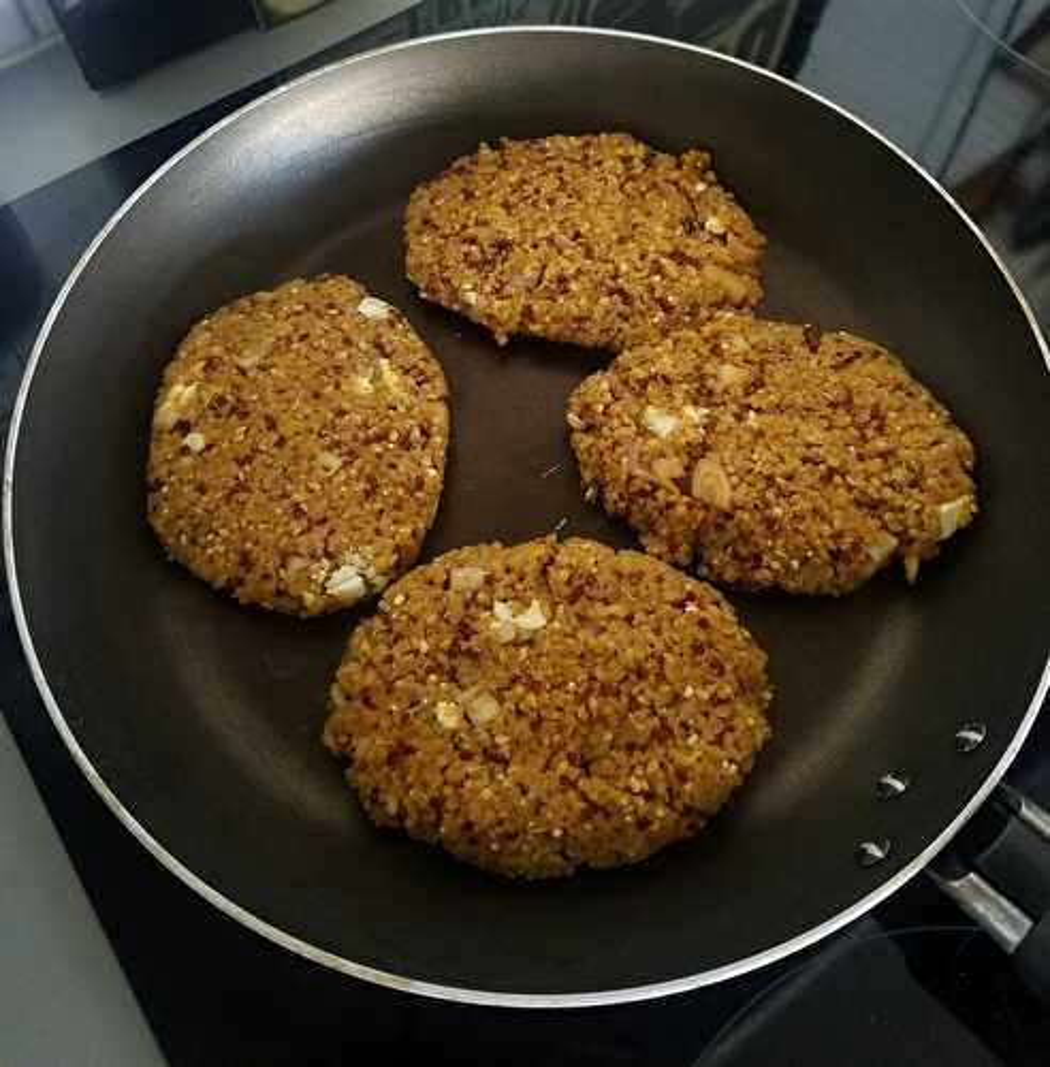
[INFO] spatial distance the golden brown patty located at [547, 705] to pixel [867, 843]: 88 mm
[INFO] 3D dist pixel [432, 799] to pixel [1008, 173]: 297 mm
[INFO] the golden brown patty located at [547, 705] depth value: 410 mm
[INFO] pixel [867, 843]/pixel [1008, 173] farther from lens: Pixel [1008, 173]
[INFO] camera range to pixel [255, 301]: 476 mm
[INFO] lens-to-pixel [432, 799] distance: 401 mm
